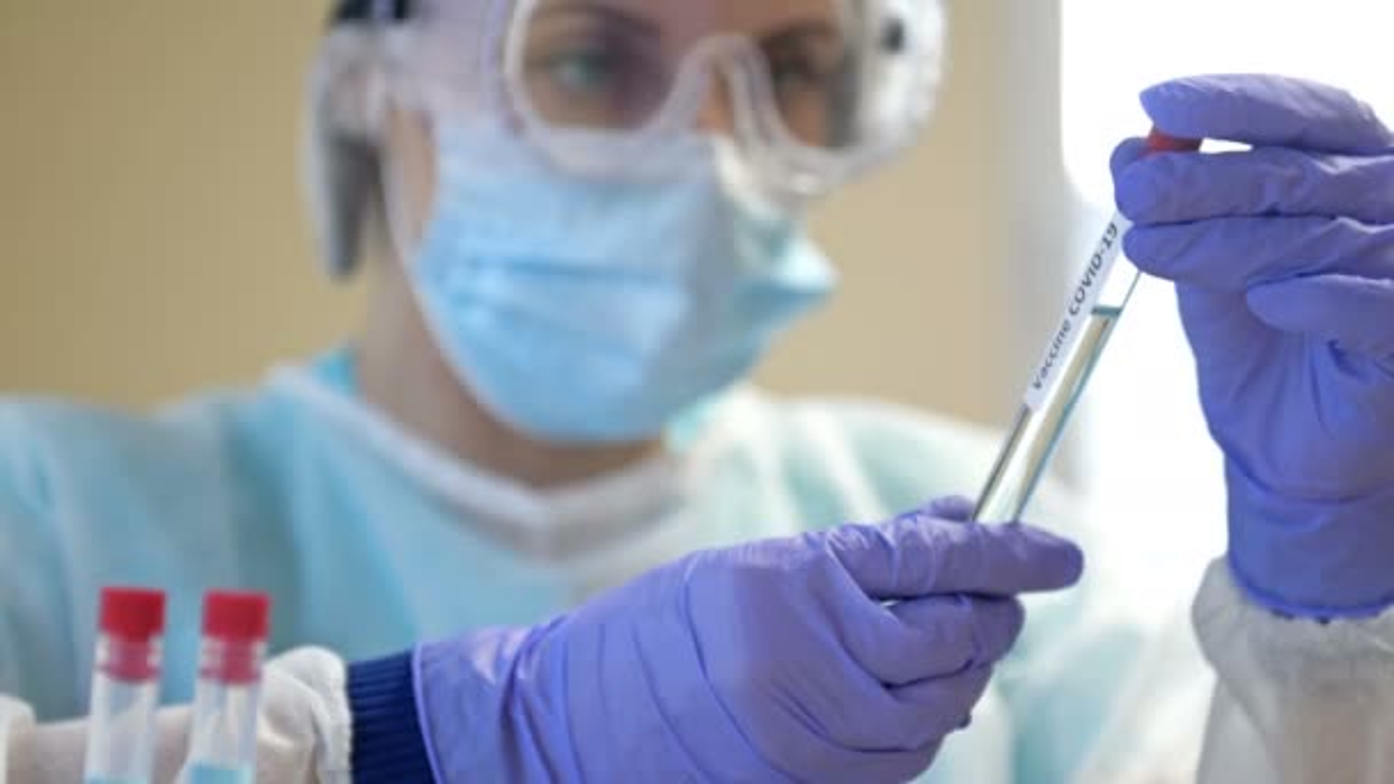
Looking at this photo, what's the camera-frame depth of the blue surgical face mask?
About 84.2 cm
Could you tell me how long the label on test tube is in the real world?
About 5.0 cm
